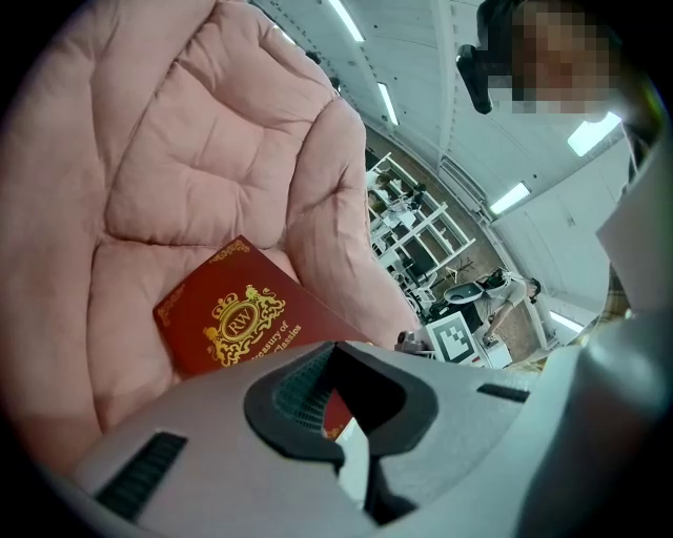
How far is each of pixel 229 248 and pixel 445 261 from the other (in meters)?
4.000

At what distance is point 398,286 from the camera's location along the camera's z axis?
32.4 centimetres

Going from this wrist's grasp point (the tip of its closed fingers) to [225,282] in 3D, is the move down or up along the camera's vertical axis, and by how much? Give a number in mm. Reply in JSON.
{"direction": "up", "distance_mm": 32}

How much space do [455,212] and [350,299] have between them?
449.2cm

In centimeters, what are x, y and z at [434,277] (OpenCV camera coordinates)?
(216.5, 25.3, 310.9)

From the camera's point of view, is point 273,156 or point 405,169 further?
point 405,169

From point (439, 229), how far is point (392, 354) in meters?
4.193

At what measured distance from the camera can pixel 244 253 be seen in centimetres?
21.0

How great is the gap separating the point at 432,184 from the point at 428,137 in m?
1.211

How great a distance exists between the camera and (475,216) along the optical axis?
3065 mm

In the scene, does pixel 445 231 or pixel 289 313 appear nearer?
pixel 289 313

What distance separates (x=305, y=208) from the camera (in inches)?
14.99

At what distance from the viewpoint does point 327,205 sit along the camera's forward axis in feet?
1.201

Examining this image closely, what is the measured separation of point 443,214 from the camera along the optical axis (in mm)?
3201

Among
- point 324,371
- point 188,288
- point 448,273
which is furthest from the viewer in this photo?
point 448,273

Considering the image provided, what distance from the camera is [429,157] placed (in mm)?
3343

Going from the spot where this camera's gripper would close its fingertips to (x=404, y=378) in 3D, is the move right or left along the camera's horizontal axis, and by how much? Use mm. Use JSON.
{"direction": "right", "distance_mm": 22}

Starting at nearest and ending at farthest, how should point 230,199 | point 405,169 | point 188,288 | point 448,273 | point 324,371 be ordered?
point 324,371 → point 188,288 → point 230,199 → point 448,273 → point 405,169

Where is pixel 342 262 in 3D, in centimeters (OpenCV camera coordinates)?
(1.4, -0.8, 31.5)

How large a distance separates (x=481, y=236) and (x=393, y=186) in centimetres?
257.4

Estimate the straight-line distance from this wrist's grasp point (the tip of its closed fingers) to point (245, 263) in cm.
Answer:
17.3

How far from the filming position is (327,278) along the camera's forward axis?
1.044ft

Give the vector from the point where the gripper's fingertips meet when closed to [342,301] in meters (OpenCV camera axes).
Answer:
(0.006, 0.014, 0.192)

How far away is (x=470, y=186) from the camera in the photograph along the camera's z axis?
263.5 centimetres

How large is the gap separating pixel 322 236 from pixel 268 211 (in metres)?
0.135

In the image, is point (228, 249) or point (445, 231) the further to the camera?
point (445, 231)

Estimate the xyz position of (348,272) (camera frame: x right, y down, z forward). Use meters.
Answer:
(0.026, 0.012, 0.308)
